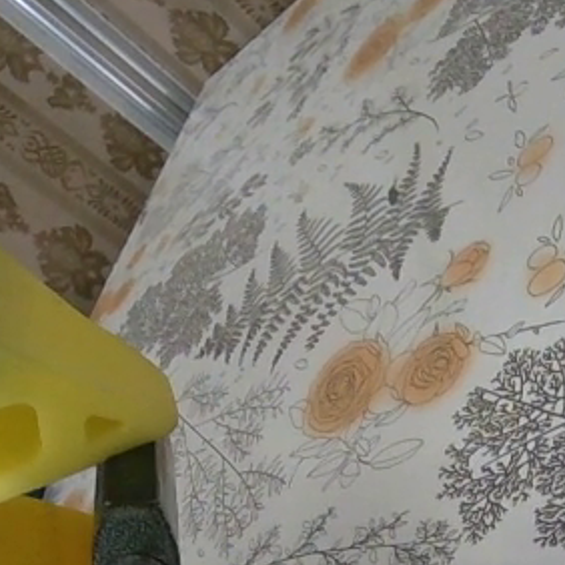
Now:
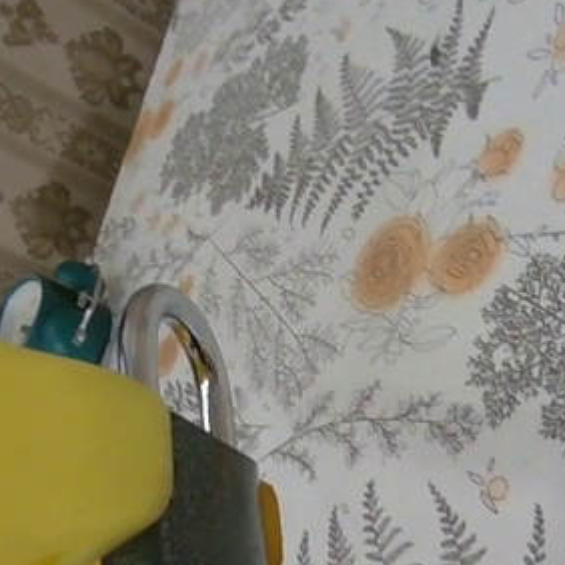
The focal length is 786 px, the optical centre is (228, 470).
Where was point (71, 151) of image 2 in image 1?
hidden
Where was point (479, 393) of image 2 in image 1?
[455, 506]
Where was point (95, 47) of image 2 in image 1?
[64, 240]
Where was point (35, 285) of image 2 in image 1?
out of view
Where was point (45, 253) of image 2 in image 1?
out of view
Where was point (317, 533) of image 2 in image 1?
out of view
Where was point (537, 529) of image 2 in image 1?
out of view
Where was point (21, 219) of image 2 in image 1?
out of view
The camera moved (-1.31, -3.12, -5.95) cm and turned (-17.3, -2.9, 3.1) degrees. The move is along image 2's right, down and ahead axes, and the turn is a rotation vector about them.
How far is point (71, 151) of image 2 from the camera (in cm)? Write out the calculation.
Same point in image 1: hidden, so can't triangulate
Depth by eye ≈ 67.7 cm
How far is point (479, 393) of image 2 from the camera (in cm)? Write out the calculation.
Same point in image 1: (455, 506)
Lens distortion: small
Corrected for the turn = (455, 506) rotated by (17.3, 2.9, -3.1) degrees = (503, 248)
Shift in y = 248 − 393 = -145 px
Pixels from centre = 248 − 470 = -222 px
Depth = (focal length × move down − pixels from centre × move ahead) ÷ shift = (786 × (-3.12) − (-222) × (-5.95)) ÷ (-145) = (-2452.32 − 1320.9) ÷ (-145) = -3773.22 ÷ (-145) = 26.0 cm
